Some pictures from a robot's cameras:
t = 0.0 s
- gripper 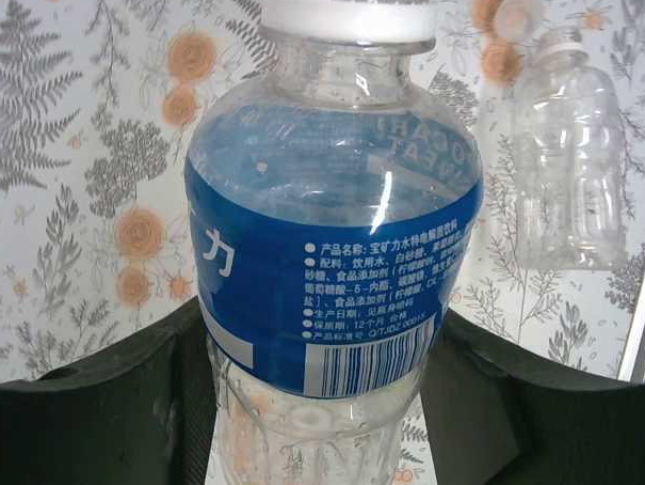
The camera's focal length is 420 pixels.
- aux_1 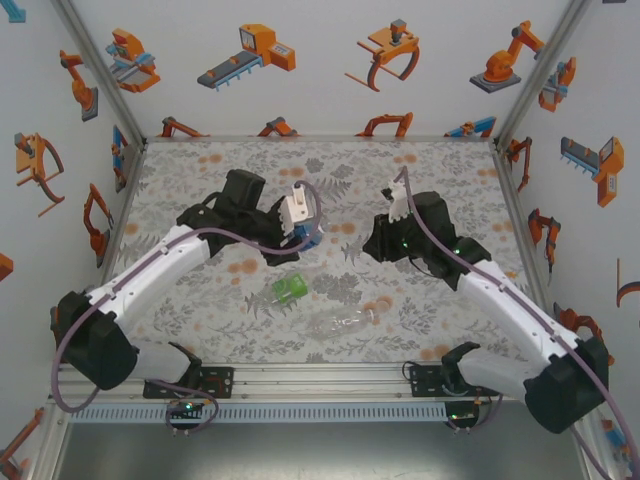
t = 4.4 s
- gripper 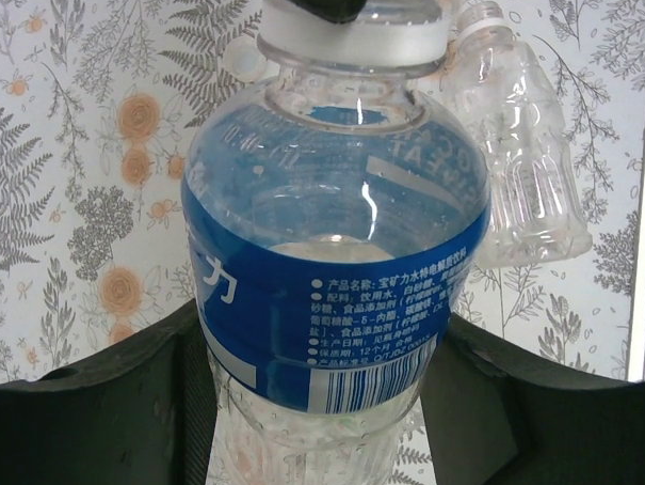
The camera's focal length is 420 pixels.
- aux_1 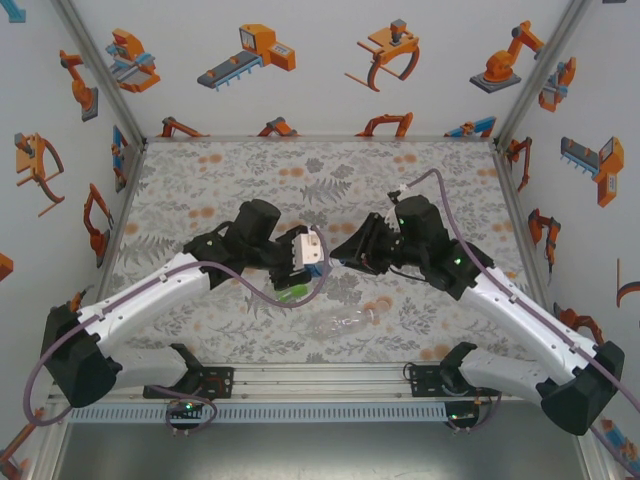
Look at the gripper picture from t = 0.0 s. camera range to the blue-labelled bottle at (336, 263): 6.6 cm
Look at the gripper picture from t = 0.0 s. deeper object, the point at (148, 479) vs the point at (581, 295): the point at (581, 295)
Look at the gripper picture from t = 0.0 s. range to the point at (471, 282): 31.4 cm
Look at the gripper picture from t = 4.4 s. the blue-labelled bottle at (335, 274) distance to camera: 6.5 cm
